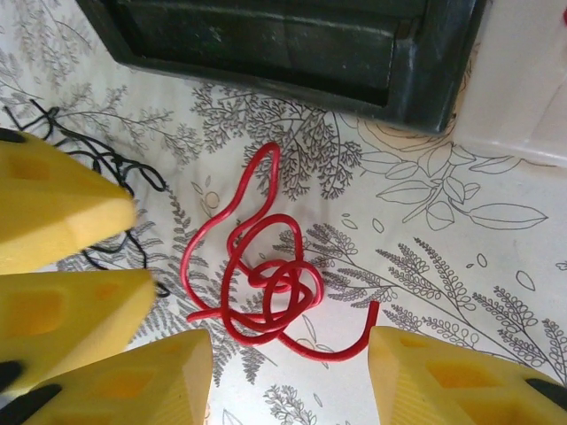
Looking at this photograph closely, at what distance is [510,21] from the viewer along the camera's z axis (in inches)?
2.29

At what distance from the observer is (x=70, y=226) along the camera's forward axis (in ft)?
0.348

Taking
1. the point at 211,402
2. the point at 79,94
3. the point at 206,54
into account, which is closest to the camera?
the point at 206,54

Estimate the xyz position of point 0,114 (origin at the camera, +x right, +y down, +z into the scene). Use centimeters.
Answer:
(-17.9, -6.1, 21.5)

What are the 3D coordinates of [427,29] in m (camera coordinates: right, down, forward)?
(0.027, -0.035, 0.066)

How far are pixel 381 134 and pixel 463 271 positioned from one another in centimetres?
5.4

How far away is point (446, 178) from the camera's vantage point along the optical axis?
4.46 inches

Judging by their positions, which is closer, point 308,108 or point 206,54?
point 206,54

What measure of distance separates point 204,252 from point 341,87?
0.098m

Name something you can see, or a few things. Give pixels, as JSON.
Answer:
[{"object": "thin dark cable", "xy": [116, 177]}, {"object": "red cable", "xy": [267, 279]}]

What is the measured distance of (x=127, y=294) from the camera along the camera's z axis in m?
0.087

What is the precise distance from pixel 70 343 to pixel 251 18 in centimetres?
8.9

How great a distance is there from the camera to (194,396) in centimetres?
7.8

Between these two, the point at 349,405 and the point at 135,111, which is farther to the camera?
the point at 135,111

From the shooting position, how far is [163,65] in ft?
0.389

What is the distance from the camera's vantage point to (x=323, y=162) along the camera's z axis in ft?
0.427

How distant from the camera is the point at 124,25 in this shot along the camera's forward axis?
0.369ft

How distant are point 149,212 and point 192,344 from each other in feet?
0.343
